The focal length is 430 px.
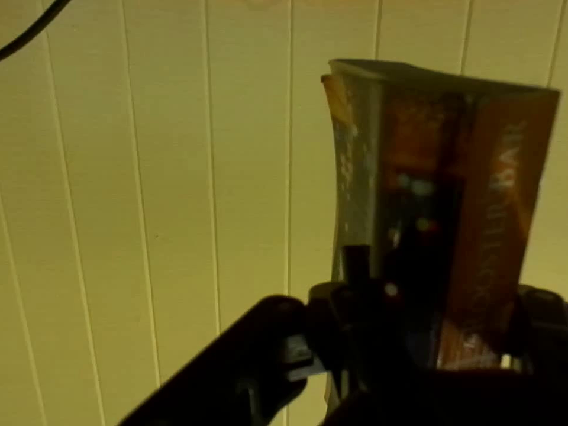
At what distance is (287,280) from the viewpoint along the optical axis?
1.613 ft

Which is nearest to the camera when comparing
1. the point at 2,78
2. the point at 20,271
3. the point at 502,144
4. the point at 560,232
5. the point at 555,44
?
the point at 502,144

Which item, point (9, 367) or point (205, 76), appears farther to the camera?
point (9, 367)

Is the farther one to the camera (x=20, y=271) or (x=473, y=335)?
(x=20, y=271)

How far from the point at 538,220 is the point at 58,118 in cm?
51.0

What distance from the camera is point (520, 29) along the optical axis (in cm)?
37.8

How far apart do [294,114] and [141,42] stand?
164mm

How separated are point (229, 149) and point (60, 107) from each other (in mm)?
182

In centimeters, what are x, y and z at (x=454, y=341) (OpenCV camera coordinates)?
(4.8, 3.7, 12.0)

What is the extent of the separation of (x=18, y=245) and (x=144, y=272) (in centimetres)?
15.3

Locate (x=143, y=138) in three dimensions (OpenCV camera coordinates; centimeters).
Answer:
(-14.6, -7.8, 47.0)

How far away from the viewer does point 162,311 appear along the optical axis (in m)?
0.54

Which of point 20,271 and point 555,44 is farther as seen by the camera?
point 20,271

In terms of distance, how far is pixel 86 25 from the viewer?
0.44 meters

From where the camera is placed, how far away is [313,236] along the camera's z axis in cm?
47.0

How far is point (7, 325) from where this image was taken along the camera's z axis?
1.906 feet

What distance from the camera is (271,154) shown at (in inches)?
17.73

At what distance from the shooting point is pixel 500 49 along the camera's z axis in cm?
38.6

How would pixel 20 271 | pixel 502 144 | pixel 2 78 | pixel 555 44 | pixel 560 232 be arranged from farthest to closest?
pixel 20 271 > pixel 2 78 > pixel 560 232 > pixel 555 44 > pixel 502 144

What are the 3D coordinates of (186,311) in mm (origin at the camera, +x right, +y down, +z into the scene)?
(-115, 117, 528)

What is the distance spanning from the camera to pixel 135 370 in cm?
57.0

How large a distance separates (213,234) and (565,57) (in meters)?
0.39

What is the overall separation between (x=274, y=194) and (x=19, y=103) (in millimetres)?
283
